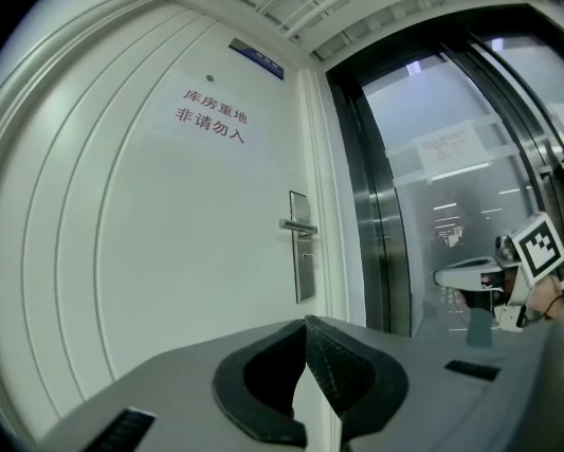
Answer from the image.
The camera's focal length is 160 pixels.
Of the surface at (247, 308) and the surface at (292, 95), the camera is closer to the surface at (247, 308).
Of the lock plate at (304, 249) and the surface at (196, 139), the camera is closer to the surface at (196, 139).
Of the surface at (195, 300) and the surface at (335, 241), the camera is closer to the surface at (195, 300).
